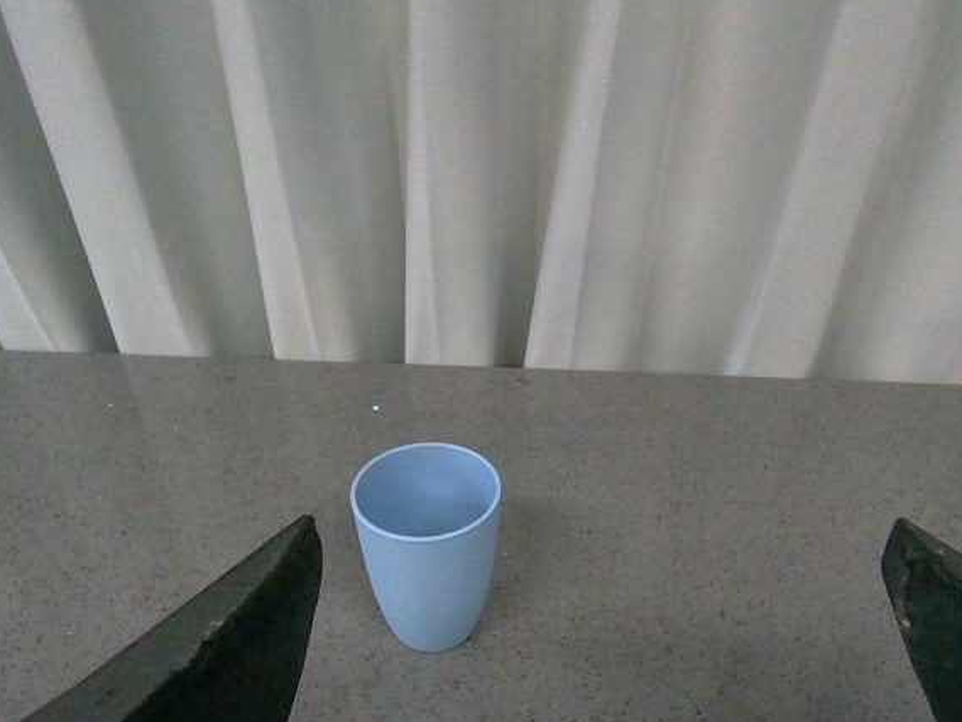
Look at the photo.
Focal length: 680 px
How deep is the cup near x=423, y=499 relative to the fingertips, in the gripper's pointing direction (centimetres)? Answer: ~24.1 centimetres
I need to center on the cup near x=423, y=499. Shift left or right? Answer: Left
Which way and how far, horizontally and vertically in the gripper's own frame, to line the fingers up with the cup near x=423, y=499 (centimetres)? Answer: 7.4 centimetres to the left, then 18.3 centimetres down
